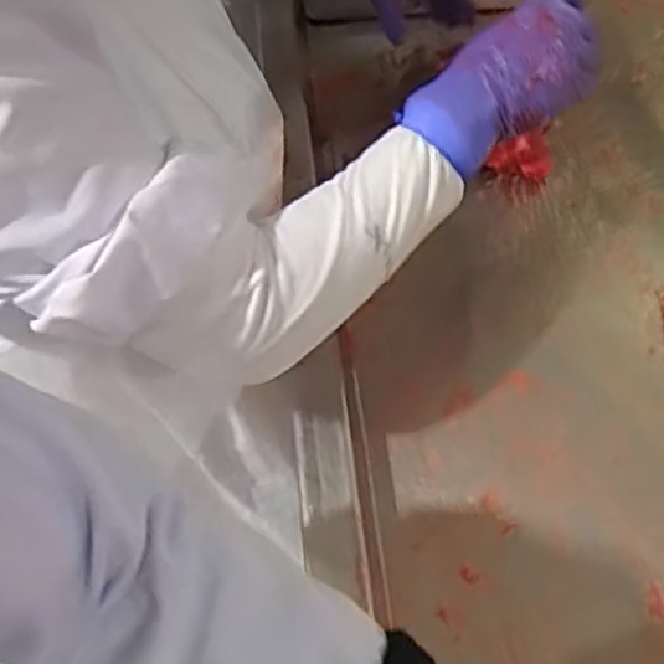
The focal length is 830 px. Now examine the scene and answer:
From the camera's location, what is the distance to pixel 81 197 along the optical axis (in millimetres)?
420

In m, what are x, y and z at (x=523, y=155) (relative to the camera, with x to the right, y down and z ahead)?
(0.166, -0.153, 0.699)

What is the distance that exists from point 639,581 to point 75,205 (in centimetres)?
41.2

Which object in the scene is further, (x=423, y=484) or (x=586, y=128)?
(x=586, y=128)

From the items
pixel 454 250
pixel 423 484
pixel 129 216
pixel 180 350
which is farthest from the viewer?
pixel 454 250

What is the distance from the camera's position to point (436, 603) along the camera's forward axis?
0.547m

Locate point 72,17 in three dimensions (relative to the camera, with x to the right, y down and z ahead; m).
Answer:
(-0.135, -0.166, 0.450)

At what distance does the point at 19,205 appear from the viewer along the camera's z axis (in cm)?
41.1

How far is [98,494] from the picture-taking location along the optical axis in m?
0.349

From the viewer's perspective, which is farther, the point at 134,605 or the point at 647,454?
the point at 647,454

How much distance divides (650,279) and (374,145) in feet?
0.907

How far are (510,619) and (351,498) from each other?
128mm

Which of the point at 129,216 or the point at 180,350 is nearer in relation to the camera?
the point at 129,216

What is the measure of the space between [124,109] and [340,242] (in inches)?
5.35

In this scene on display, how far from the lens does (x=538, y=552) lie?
55.4 centimetres

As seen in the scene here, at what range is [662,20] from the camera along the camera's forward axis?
802mm

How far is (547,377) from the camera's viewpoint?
0.620 m

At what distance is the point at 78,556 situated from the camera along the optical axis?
1.109 feet

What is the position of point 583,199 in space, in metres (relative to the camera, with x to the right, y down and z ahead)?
(0.221, -0.116, 0.702)

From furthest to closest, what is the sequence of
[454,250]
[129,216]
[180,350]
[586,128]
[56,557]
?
[586,128] > [454,250] > [180,350] > [129,216] > [56,557]

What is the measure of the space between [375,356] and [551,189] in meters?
0.228

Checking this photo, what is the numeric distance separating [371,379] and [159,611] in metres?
0.292

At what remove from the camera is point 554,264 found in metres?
0.674
